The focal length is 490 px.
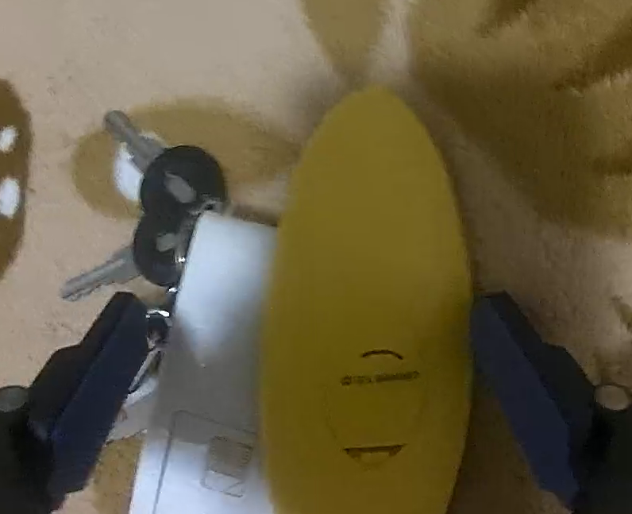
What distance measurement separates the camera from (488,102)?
132mm

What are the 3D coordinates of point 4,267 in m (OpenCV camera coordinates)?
(-0.137, 0.010, 0.187)

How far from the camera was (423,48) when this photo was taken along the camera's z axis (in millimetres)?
139

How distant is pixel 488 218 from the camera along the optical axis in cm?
13.0

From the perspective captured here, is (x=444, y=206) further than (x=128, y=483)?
No

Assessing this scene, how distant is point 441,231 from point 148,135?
11.3 centimetres

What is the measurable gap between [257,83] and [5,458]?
0.139 metres

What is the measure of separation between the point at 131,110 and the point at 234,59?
0.047 m

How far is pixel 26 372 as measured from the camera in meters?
0.175

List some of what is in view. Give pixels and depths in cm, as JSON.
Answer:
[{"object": "yellow oval case", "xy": [367, 339], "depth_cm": 12.0}, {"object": "keys", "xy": [162, 210], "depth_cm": 16.1}]

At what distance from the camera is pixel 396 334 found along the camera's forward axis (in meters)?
0.120

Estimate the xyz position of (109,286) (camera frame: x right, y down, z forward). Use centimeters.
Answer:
(-7.5, 1.3, 16.8)

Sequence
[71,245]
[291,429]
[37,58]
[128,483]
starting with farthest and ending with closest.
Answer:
[37,58]
[71,245]
[128,483]
[291,429]

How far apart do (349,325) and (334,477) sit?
1.61 inches

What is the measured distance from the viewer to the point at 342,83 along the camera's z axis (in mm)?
149

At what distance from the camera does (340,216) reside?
0.405ft

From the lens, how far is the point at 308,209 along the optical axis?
0.407ft

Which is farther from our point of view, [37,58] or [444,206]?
[37,58]
